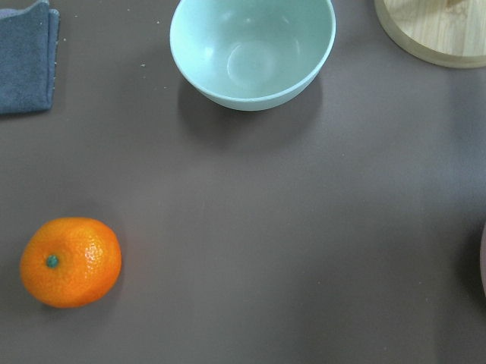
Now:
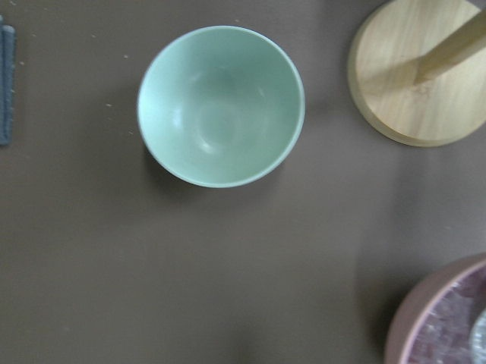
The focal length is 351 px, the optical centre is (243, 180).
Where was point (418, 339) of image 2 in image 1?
out of view
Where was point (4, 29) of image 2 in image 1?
[50, 11]
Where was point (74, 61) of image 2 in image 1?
[111, 32]
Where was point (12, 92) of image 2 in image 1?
[55, 63]
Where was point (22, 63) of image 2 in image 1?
[65, 39]
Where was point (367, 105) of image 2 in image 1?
[401, 31]
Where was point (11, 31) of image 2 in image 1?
[56, 13]
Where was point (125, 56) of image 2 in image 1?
[158, 22]
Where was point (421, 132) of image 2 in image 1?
[465, 49]
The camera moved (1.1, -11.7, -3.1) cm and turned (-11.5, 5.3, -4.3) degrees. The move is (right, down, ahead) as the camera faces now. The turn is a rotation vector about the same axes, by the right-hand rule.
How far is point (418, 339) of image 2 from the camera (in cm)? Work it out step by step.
Same point in image 1: out of view, so can't triangulate
Depth by eye ≈ 30.4 cm
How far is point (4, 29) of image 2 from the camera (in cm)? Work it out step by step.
Same point in image 1: (50, 11)
Lens distortion: small
Corrected for the turn = (50, 11) rotated by (11.5, -5.3, 4.3) degrees = (-7, -121)
Disparity in y = -121 - 29 = -150 px
Pixels from centre = -121 - 180 = -301 px
Depth = (focal length · move down - pixels from centre · move ahead) / disparity = (351 · (-11.7) - (-301) · (-3.1)) / (-150) = (-4106.7 - 933.1) / (-150) = -5039.8 / (-150) = 33.6 cm
